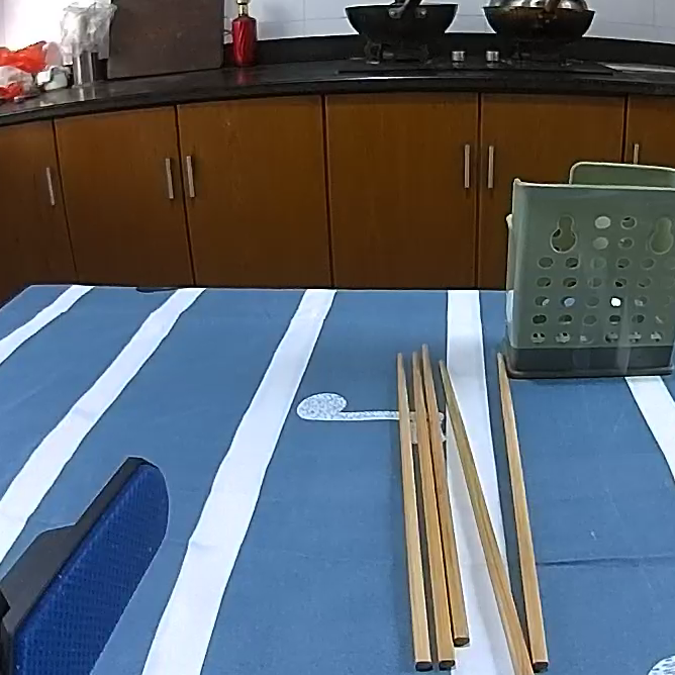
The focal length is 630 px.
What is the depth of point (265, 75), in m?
1.560
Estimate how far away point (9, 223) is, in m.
1.512
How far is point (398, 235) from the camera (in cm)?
159.1
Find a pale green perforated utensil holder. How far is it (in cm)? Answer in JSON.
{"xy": [596, 272], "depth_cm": 40.9}
